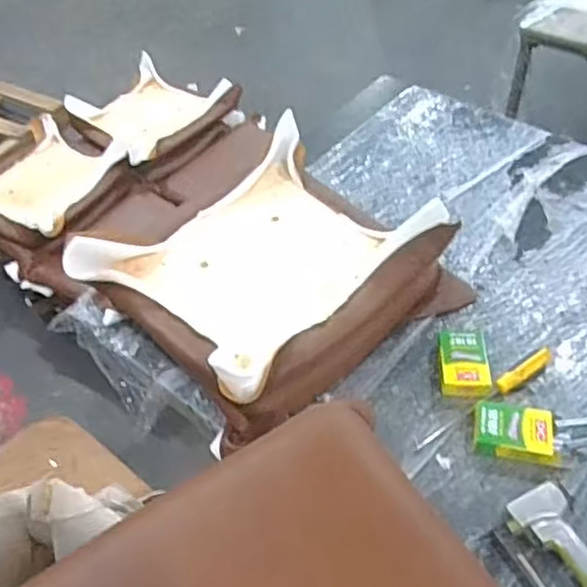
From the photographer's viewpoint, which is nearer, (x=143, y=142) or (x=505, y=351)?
(x=505, y=351)

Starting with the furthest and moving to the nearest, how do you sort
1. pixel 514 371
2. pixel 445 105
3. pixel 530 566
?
pixel 445 105 → pixel 514 371 → pixel 530 566

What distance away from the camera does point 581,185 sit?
1434 mm

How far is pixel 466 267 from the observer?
4.244 feet

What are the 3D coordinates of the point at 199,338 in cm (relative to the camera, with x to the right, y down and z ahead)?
(-15.4, 7.4, 108.1)

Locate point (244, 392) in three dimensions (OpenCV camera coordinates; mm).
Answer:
(-71, 141, 951)

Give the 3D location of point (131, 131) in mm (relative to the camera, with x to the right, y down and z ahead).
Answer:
(-554, -555, 2232)

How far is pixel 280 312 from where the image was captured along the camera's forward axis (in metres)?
1.104

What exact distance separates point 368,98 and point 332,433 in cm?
135.9

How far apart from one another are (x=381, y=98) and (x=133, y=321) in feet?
3.140

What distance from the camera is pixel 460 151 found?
1533 millimetres

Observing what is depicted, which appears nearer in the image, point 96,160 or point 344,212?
point 344,212

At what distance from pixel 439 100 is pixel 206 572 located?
1.429 m

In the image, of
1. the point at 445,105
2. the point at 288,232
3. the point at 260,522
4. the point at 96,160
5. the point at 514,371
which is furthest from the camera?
the point at 96,160

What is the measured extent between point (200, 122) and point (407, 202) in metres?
1.180

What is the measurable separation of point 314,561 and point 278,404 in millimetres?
531

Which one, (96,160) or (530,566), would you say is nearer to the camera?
(530,566)

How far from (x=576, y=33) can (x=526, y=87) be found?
0.857 feet

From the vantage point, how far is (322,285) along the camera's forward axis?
44.39 inches

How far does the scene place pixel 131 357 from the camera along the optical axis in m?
1.182

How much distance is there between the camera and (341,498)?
21.48 inches

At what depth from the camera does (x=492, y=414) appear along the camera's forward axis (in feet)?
3.412

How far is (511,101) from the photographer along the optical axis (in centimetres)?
240.0
